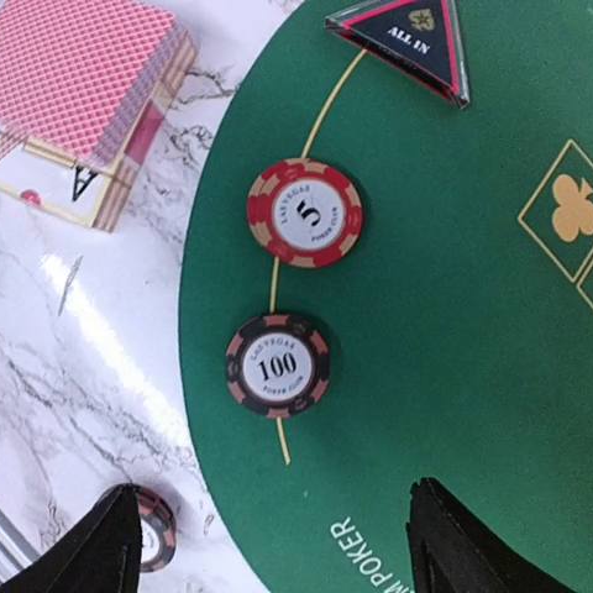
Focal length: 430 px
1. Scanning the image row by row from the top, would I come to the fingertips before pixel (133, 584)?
Yes.
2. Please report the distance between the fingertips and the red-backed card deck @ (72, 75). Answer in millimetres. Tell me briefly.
The fingertips are 157 mm from the red-backed card deck @ (72, 75).
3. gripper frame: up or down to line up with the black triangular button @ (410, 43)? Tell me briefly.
It's up in the gripper's frame.
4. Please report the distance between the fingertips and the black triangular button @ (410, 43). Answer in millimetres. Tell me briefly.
The fingertips are 182 mm from the black triangular button @ (410, 43).
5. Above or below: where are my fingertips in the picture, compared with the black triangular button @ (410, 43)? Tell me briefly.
The fingertips appear below the black triangular button @ (410, 43) in the picture.
